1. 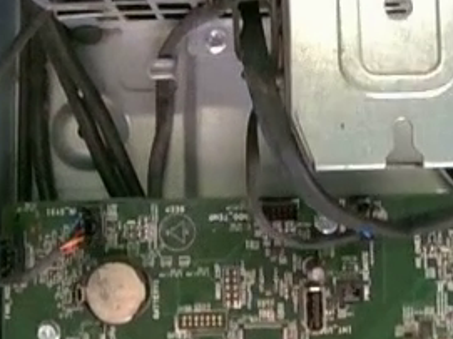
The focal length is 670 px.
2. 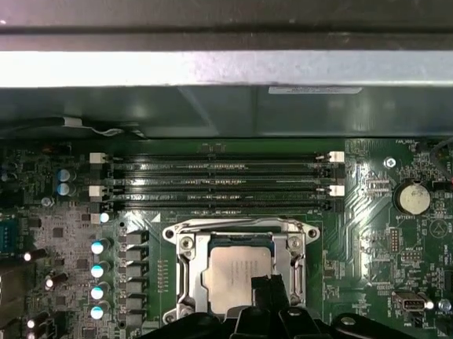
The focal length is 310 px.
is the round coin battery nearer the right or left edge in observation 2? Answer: right
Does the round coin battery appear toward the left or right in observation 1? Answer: left
